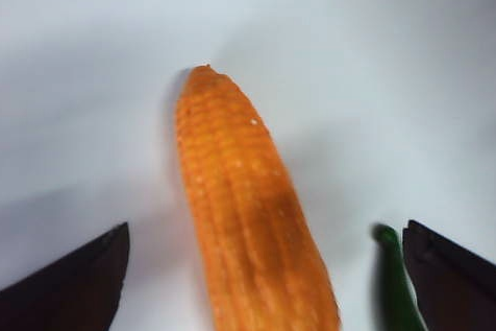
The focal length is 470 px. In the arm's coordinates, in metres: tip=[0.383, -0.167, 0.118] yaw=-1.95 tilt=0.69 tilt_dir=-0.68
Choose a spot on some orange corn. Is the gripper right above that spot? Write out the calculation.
Orange corn: at (273, 303)
Where the gripper would land: (237, 251)
Error right in the image ≈ 0.013 m
Error up in the image ≈ -0.019 m
Image right, in the arm's axes = (cos(yaw), sin(yaw)) = (cos(-1.95), sin(-1.95)) = (-0.370, -0.929)
Image up, in the arm's axes = (-sin(yaw), cos(yaw)) = (0.929, -0.370)
Move = error right · image right + error up · image up = 0.013 · (-0.370, -0.929) + (-0.019) · (0.929, -0.370) = (-0.022, -0.005) m
Target = tip + move = (0.383, -0.167) + (-0.022, -0.005) = (0.361, -0.172) m
Distance to move = √((-0.022)² + (-0.005)²) = 0.023 m
Lined up (within 0.02 m)? 0.023 ≥ 0.02, so no
